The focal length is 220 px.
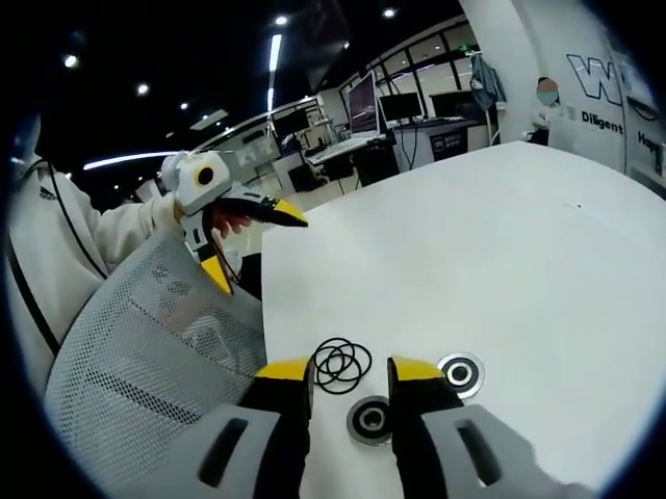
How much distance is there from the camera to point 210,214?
26.4cm

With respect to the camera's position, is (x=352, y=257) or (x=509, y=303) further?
(x=352, y=257)

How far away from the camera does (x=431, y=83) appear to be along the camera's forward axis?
9.080ft

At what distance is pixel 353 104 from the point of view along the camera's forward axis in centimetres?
79.1

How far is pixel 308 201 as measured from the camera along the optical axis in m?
3.314

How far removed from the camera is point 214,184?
0.234 meters

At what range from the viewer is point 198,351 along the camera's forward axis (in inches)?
7.01

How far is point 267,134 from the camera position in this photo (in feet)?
14.344

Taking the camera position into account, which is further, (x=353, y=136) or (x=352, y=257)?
(x=353, y=136)

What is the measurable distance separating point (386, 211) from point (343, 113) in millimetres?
5022

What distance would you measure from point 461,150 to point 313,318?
93.28 inches

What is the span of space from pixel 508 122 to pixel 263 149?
477.1cm

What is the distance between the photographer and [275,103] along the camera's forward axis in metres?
4.087

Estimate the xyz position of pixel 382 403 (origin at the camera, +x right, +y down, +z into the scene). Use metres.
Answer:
(0.029, 0.112, 0.136)

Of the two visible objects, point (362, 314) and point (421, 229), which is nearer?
point (362, 314)

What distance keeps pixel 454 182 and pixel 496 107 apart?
2.190 metres

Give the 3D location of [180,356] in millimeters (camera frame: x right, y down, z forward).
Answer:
(-159, 99, 155)
